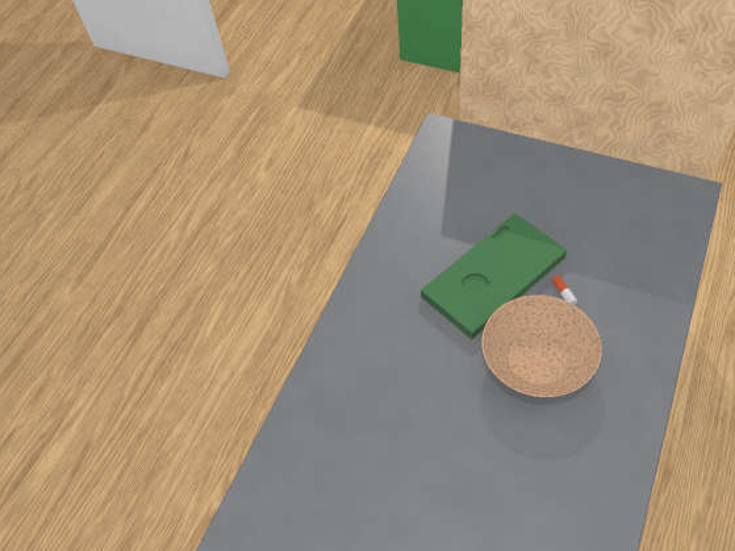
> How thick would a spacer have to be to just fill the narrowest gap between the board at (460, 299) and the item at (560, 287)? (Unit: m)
0.014
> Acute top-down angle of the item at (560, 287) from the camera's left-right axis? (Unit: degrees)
67
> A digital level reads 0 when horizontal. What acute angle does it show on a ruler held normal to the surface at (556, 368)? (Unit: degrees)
88
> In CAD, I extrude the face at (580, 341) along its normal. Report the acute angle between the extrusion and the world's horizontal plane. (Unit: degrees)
47
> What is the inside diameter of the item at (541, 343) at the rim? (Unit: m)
0.155
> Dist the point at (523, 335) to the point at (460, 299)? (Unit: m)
0.104
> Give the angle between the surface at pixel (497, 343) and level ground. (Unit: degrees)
42
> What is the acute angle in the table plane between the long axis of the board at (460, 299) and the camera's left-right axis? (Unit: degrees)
42
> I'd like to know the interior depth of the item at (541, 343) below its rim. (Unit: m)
0.038
